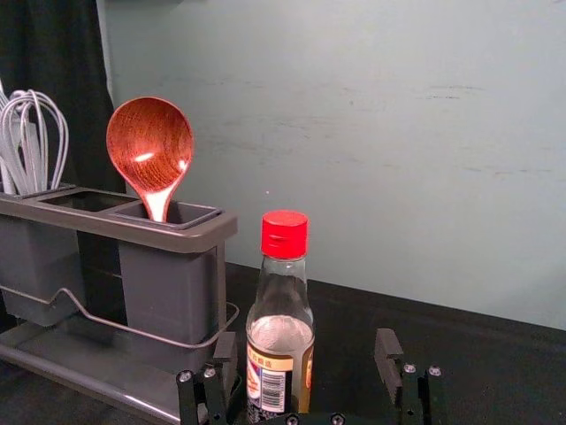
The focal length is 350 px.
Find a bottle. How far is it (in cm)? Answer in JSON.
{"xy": [281, 333], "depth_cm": 22.2}
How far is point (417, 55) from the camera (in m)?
0.646
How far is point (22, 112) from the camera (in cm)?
27.6
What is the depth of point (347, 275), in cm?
81.4
